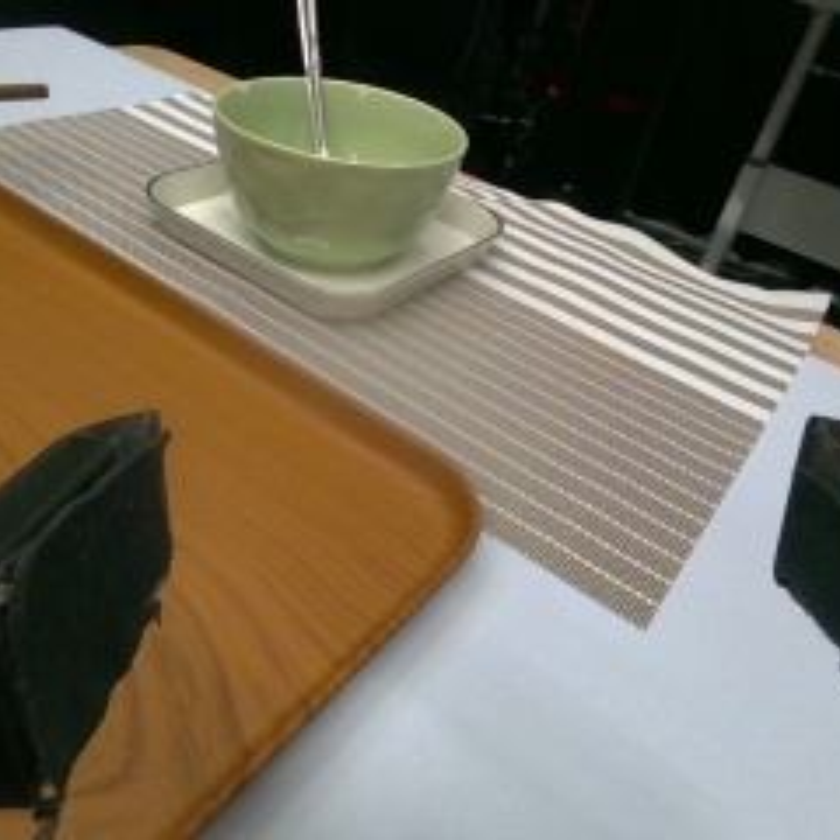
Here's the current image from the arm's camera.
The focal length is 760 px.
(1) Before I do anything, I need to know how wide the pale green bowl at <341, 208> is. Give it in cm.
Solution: Close to 10.3 centimeters.
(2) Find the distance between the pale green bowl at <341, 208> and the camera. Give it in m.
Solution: 0.333 meters, roughly.
